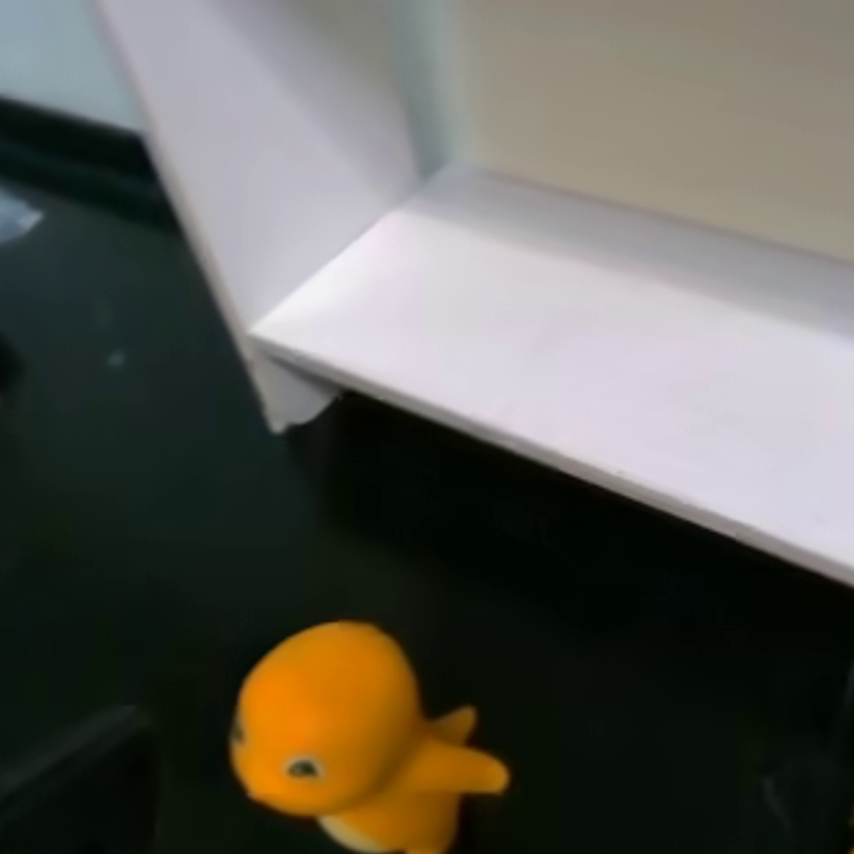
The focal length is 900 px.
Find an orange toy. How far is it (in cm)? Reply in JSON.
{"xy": [342, 756], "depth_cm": 30.3}
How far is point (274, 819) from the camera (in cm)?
41.6
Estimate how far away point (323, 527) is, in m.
0.533
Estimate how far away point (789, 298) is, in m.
0.482
